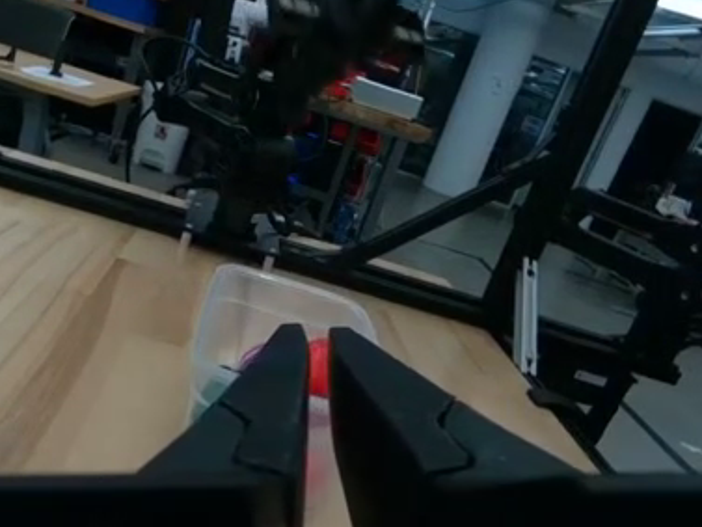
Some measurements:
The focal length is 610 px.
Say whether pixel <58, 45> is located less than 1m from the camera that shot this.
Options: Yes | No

No

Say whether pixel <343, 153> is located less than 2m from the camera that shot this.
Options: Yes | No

No

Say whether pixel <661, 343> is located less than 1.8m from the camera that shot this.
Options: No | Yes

Yes

